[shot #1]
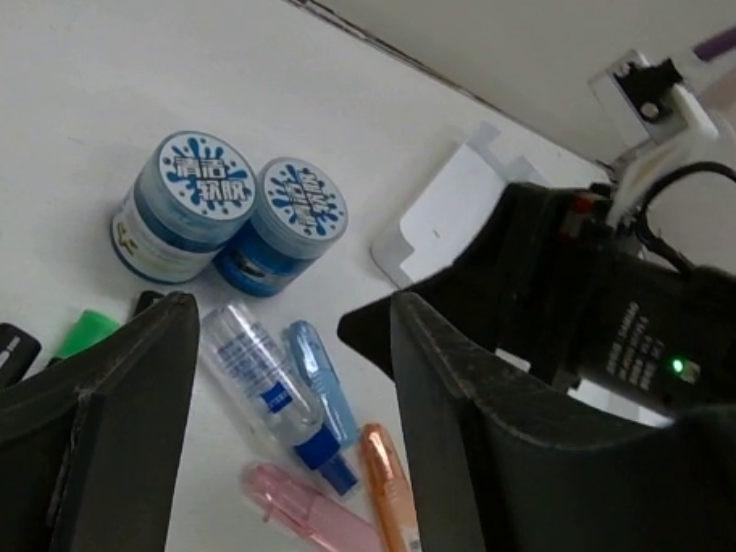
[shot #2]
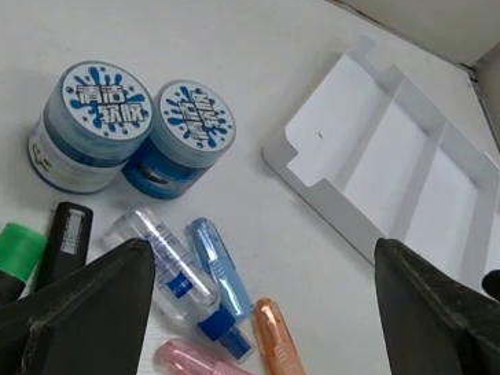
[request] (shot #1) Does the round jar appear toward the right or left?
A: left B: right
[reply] A: left
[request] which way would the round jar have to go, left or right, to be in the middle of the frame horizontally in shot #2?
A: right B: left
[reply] A: right
